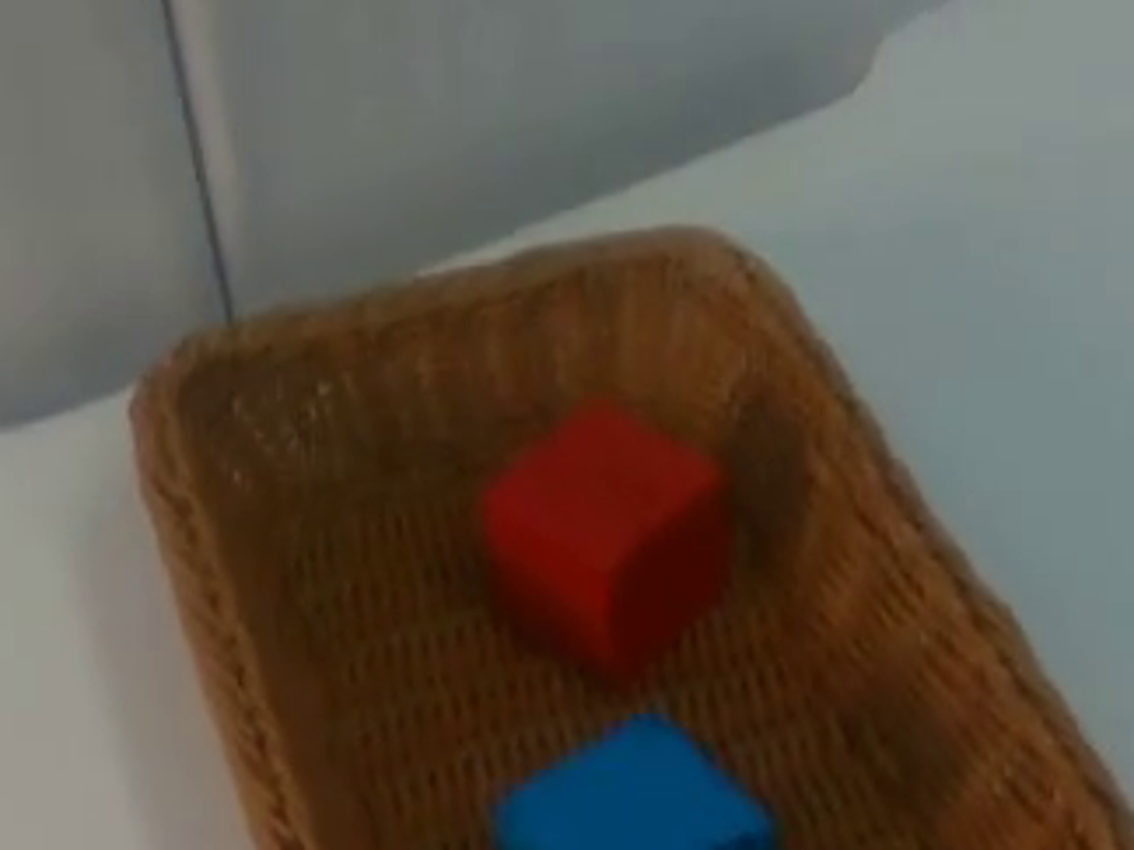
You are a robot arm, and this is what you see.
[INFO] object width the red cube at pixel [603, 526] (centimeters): 7.0
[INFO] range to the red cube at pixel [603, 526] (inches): 22.8
